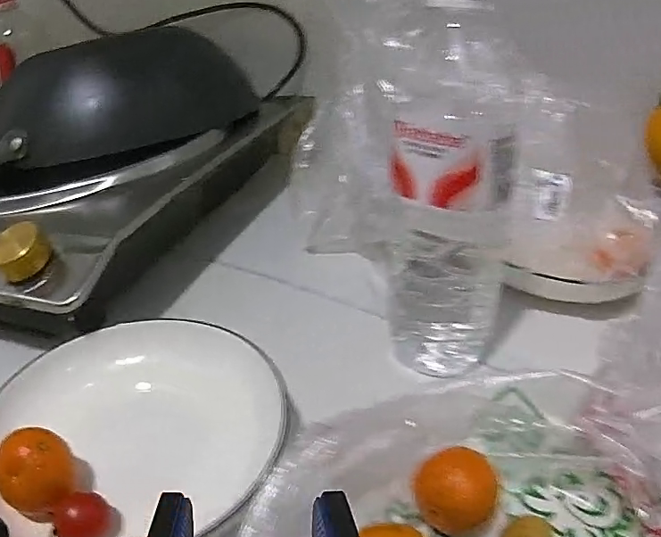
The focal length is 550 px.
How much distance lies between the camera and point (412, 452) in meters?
0.246

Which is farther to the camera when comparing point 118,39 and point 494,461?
point 118,39

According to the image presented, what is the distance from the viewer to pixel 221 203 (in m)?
0.547

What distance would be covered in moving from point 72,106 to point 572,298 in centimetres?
43.1

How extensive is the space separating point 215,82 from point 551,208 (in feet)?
1.074

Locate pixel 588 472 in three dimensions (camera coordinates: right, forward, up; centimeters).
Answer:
(13.5, 24.3, -9.6)

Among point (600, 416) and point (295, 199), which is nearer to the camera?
point (600, 416)

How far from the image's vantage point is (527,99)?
35.2cm

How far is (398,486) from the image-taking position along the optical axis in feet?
0.806

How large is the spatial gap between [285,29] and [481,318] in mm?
464

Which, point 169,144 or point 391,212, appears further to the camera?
point 169,144

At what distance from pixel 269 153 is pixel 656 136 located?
1.388 feet

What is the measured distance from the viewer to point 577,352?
345 mm

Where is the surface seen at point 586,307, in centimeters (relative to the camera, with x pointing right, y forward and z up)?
(19.6, 38.7, -2.2)

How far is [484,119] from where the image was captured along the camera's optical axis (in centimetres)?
25.0

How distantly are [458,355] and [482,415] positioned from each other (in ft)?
0.215

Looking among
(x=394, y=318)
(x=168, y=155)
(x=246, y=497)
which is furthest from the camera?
(x=168, y=155)

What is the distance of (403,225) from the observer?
29.5cm

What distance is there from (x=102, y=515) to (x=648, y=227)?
38.5 centimetres

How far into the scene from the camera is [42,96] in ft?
1.424

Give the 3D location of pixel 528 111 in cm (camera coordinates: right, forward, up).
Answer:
(13.8, 35.4, 11.2)

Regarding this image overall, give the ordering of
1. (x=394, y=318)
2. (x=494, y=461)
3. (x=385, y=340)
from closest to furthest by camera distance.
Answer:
1. (x=494, y=461)
2. (x=394, y=318)
3. (x=385, y=340)

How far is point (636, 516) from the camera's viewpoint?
8.65 inches
